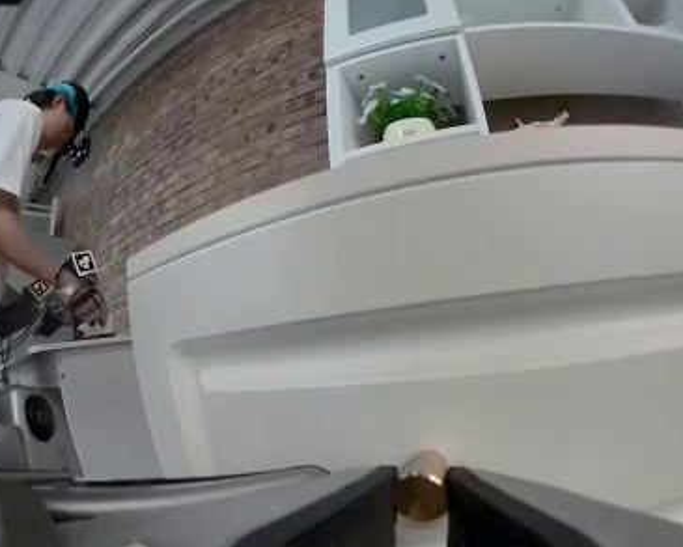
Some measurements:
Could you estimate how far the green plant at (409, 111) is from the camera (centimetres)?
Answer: It's about 54.9 centimetres away.
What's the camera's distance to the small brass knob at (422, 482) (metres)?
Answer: 0.080 metres from the camera.
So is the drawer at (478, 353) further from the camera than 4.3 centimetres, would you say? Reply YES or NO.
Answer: YES
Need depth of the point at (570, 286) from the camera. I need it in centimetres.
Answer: 7.7 centimetres.
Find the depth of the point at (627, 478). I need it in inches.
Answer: Roughly 2.1 inches.
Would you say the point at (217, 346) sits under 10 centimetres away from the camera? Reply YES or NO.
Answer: NO
